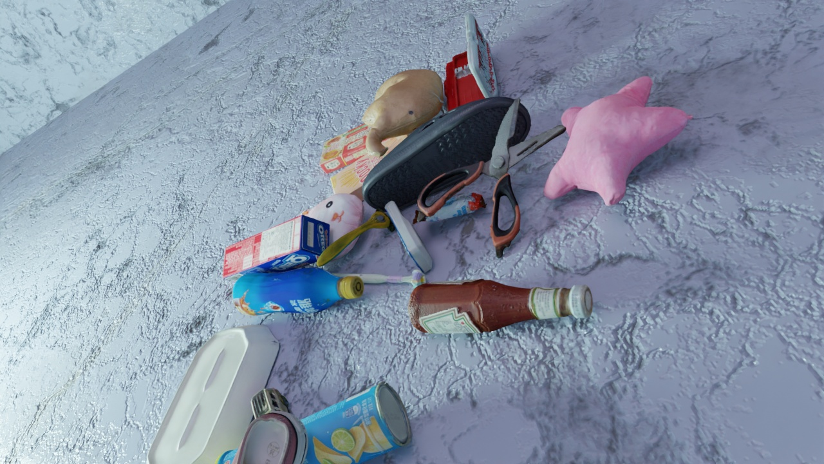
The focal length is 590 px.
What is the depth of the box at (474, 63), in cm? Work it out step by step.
Edge pixels: (468, 13), (486, 97)
Actual size across the line of sight ≈ 14.6 cm
Apparent size = √((486 - 468)² + (97 - 13)²) = 86 px
Depth = focal length · actual size / apparent size = 590 · 14.6 / 86 = 100.2 cm
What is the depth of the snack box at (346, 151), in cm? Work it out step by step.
Edge pixels: (319, 162), (366, 138)
Actual size across the line of sight ≈ 9.8 cm
Apparent size = √((366 - 319)² + (162 - 138)²) = 53 px
Depth = focal length · actual size / apparent size = 590 · 9.8 / 53 = 109.1 cm
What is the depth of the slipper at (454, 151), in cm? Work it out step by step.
Edge pixels: (363, 199), (523, 105)
Actual size across the line of sight ≈ 27.1 cm
Apparent size = √((523 - 363)² + (199 - 105)²) = 186 px
Depth = focal length · actual size / apparent size = 590 · 27.1 / 186 = 86.0 cm
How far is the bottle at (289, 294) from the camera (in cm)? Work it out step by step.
Edge pixels: (232, 293), (363, 289)
Actual size across the line of sight ≈ 18.8 cm
Apparent size = √((363 - 232)² + (293 - 289)²) = 131 px
Depth = focal length · actual size / apparent size = 590 · 18.8 / 131 = 84.7 cm
